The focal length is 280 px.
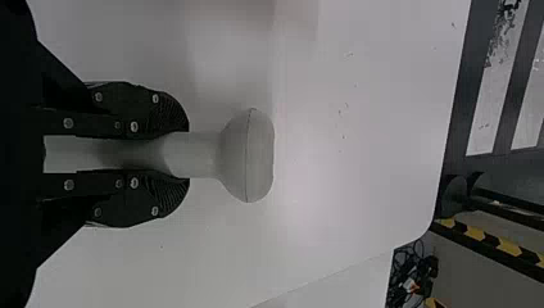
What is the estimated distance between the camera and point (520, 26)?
196.6cm

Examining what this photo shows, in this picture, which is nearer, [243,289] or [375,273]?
[243,289]

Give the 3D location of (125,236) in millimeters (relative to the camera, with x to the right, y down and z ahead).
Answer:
(-119, 66, 218)

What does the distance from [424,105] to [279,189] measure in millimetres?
240

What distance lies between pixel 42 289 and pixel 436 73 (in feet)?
1.54

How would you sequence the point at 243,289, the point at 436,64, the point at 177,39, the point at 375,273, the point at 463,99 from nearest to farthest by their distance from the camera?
the point at 177,39 → the point at 243,289 → the point at 436,64 → the point at 375,273 → the point at 463,99

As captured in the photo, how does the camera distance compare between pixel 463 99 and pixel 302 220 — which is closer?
pixel 302 220

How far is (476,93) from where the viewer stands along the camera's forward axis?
187.6 centimetres

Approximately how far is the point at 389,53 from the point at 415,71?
55 millimetres

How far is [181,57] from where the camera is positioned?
0.686 ft

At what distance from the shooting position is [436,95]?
0.39 metres

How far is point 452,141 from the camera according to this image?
1857mm

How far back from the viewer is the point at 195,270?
257 millimetres

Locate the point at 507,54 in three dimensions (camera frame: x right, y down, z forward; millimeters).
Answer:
(1646, -701, 1969)

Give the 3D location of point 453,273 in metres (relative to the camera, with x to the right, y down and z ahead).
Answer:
(1.258, 0.862, 1.962)

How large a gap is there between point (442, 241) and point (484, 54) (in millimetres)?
1331

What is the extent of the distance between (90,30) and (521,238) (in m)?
2.37

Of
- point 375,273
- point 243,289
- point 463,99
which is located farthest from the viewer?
point 463,99

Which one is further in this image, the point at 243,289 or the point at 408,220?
the point at 408,220

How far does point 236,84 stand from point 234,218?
0.409 feet

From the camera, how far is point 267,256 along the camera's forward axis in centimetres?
29.7

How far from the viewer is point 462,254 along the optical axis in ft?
6.31

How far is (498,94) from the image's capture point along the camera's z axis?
2.04 metres
